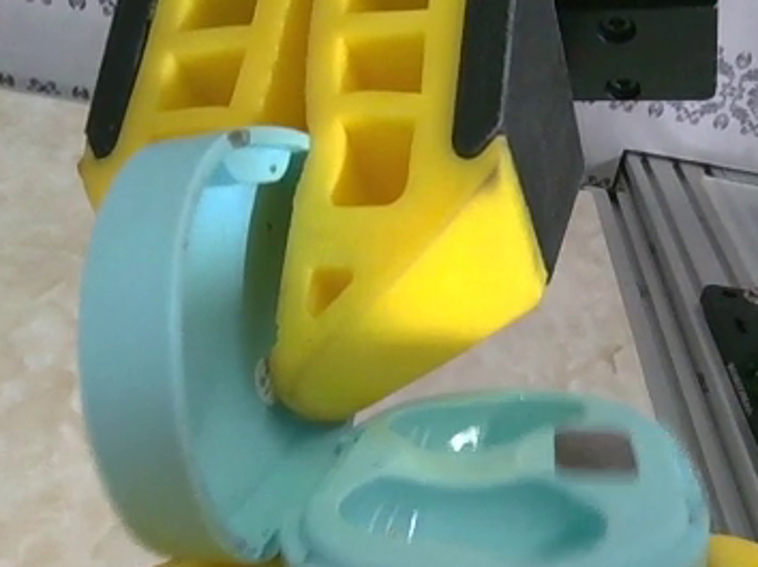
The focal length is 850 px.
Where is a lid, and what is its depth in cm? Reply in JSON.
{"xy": [195, 189], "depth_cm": 6.7}
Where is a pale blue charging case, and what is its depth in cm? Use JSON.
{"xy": [405, 546], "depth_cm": 6.9}
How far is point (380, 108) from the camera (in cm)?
9.6
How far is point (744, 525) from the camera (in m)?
0.40
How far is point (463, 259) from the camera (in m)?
0.10
